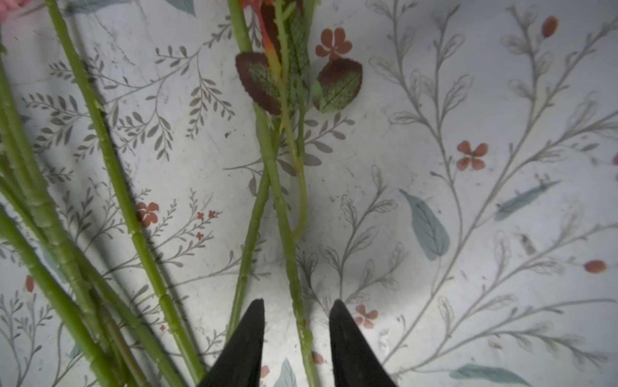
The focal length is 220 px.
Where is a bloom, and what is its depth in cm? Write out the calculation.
Position in the image: (335, 47)
Edge pixels: (315, 51), (345, 36)
Span in pixels = √((345 - 315)² + (51 - 36)²) = 34 px
Physical span ≈ 1.5 cm
Depth = focal length × physical span / span in pixels = 220 × 1.5 / 34 = 9.7 cm
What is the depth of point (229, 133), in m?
0.112
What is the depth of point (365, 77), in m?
0.102
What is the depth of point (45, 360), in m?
0.135
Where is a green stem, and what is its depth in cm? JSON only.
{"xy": [185, 343], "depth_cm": 11.6}
